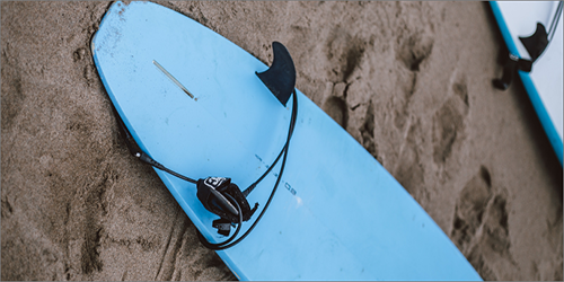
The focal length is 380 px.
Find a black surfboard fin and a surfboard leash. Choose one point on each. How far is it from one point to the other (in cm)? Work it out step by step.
Black surfboard fin: pixel (280, 73), depth ~ 100.0 cm
Surfboard leash: pixel (223, 186), depth ~ 85.1 cm
Offset across the image ~ 30.3 cm
Depth offset = 100.0 - 85.1 = 14.9 cm
Distance = sqrt(offset across the image**2 + depth offset**2) = sqrt(30.3**2 + 14.9**2) = 33.8 cm
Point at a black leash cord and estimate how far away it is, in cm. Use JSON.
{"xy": [272, 194], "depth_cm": 96.9}
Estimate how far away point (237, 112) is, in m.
0.983
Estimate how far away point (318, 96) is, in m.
1.166
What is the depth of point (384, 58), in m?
1.291
